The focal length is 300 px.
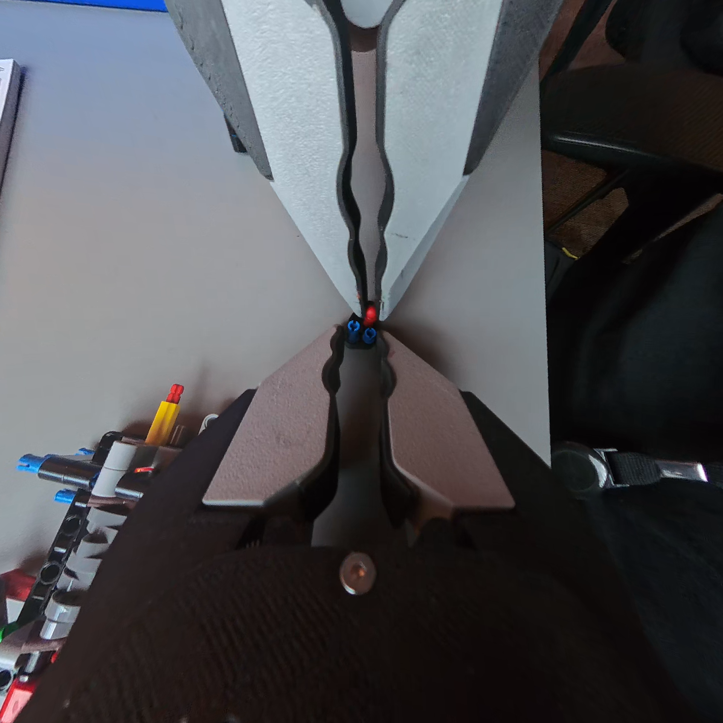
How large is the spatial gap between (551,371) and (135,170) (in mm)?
279

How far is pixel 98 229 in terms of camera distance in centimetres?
15.6

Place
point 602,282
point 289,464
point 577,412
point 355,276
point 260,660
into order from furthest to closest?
point 602,282 > point 577,412 > point 355,276 > point 289,464 > point 260,660

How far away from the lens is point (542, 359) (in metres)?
0.16

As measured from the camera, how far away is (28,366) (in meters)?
0.14

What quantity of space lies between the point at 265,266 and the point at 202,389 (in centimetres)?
7.0

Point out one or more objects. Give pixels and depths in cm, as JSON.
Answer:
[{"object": "red pin", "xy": [369, 314], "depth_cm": 13.8}, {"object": "box", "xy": [7, 114], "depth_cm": 16.3}]

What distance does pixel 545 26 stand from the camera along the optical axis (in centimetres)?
6.7

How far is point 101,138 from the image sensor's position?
16.9 cm

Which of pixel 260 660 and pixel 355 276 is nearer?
pixel 260 660

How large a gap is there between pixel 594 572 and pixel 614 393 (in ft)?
0.51

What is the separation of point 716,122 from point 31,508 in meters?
0.49

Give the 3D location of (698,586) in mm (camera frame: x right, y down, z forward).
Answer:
(149, 99, 134)

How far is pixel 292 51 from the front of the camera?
0.07 meters

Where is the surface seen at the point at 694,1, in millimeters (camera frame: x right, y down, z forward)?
(621, -672, 566)

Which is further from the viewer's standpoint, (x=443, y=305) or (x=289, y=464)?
(x=443, y=305)

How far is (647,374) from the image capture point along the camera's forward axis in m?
0.16

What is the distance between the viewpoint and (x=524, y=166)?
190mm
